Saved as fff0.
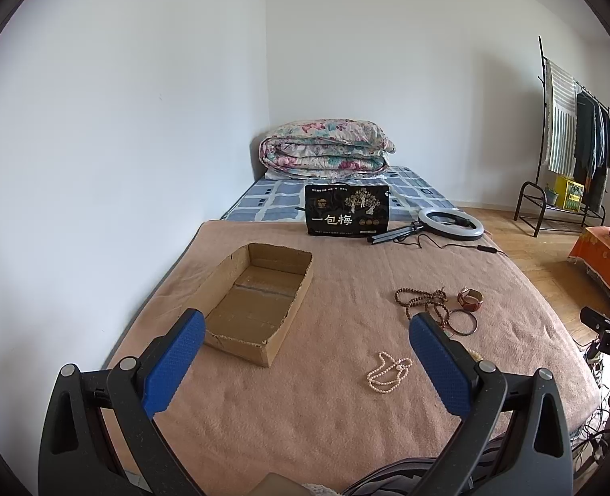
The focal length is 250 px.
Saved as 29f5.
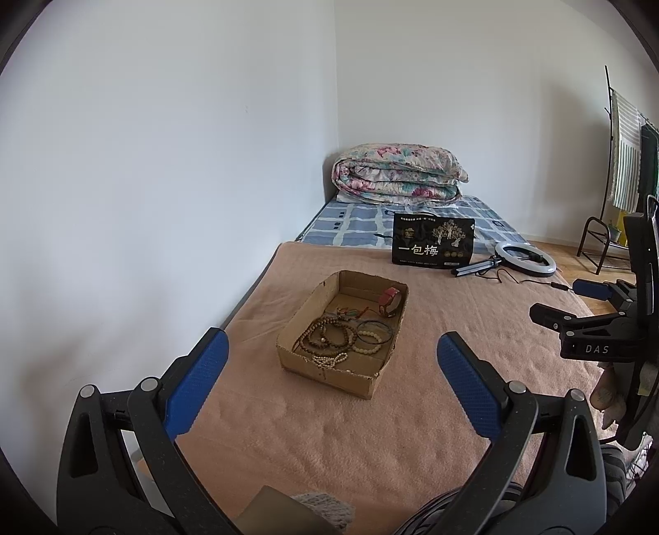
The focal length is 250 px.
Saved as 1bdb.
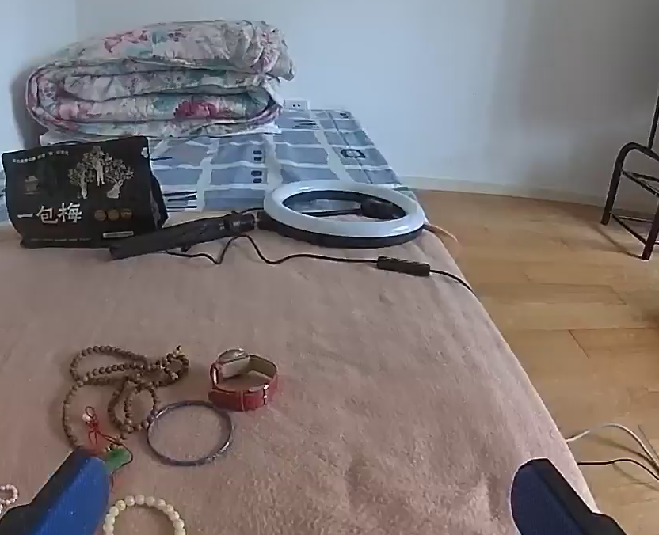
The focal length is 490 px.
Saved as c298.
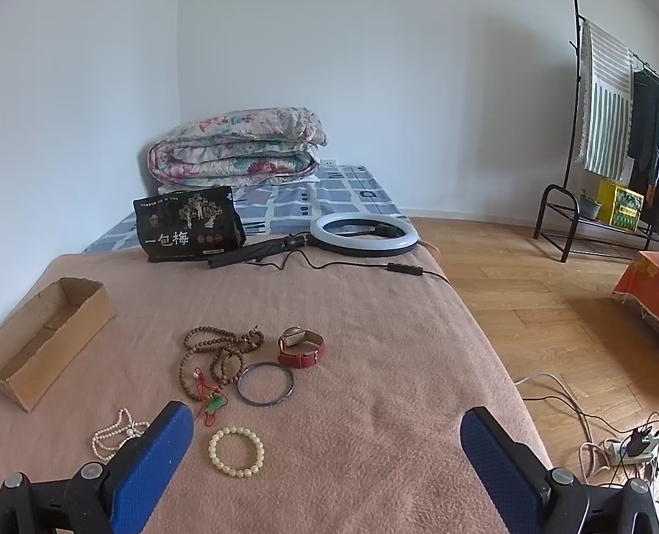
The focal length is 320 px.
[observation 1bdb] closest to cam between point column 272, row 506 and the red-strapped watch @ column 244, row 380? Point column 272, row 506.
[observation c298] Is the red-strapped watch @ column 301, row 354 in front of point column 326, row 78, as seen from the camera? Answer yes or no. Yes.
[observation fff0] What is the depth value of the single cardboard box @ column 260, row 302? 478 millimetres.
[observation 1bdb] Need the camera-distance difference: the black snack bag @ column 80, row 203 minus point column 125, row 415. 247 millimetres.
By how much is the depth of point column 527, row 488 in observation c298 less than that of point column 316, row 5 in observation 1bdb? 1525 millimetres.
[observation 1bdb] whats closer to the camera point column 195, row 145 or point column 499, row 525 Point column 499, row 525.
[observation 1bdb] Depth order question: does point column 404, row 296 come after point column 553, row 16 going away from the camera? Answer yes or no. No.
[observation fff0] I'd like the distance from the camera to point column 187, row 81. 568 millimetres.
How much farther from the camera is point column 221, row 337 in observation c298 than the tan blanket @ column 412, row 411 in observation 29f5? 110 millimetres.
